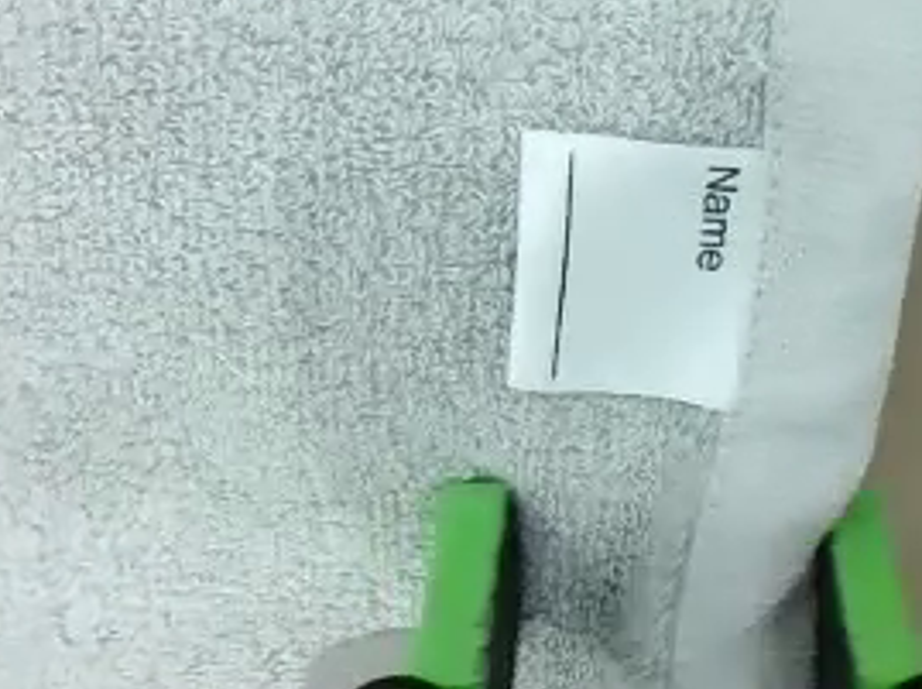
Q1. Does the white name tag have a width larger than 4 cm? (Y/N)
A1. N

Q2. Estimate depth: the white name tag. I need it in centimetres.
A2. 14.3

